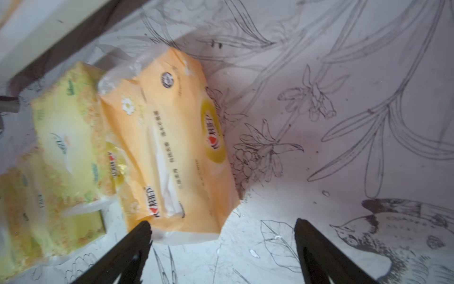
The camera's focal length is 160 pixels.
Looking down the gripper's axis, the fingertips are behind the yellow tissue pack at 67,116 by 9 cm.
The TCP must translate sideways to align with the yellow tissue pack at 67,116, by 16 cm left.
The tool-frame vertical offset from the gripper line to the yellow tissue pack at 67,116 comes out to 3 cm up.
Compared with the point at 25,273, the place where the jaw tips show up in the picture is higher.
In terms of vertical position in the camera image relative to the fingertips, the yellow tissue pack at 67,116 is further up.
